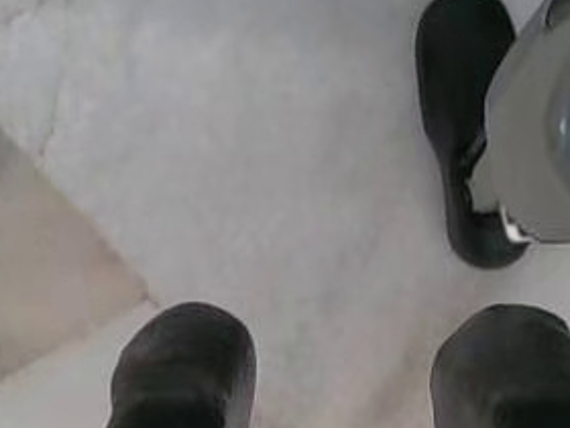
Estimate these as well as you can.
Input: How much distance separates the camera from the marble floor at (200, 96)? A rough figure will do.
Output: around 57 cm
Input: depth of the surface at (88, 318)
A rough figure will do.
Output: around 59 cm
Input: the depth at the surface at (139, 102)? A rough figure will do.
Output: around 57 cm
